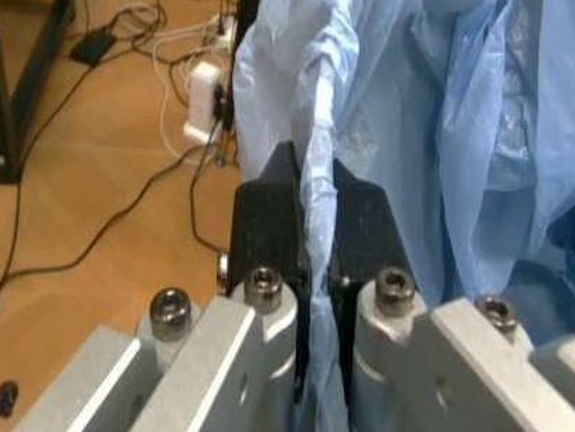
The camera is separated from the surface at column 207, row 172 by 1.25 meters.
The distance from the camera to the surface at column 38, row 40 is 1.35 meters.
The camera is separated from the surface at column 179, row 266 by 1.05 meters.
Along the camera's viewing axis, the surface at column 204, row 244 is 1.10 meters out.
The range from the camera to the surface at column 85, row 132 is 1.25 meters.
Between the surface at column 223, row 179 and the surface at column 14, row 30, the one lying at greater depth is the surface at column 14, row 30.
